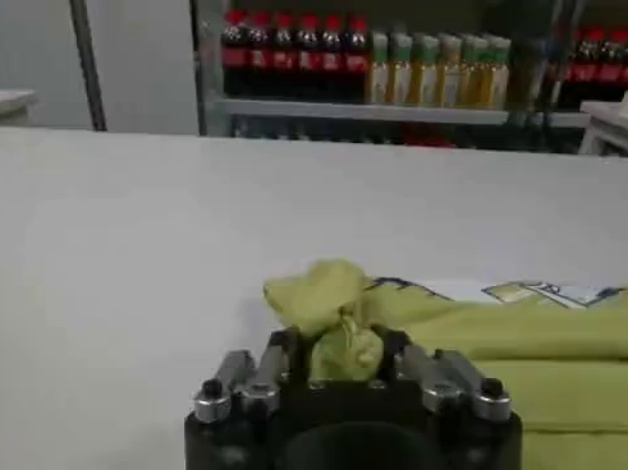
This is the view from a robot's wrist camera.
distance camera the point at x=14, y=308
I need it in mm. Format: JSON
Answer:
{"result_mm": 255}
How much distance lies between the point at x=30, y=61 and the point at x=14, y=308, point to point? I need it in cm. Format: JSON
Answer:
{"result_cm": 206.2}
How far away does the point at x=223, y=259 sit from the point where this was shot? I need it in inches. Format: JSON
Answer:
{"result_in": 12.5}
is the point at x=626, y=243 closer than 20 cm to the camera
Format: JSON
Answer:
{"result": false}
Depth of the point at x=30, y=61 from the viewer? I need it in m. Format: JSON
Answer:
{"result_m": 1.834}
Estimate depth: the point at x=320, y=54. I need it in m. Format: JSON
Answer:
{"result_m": 1.250}
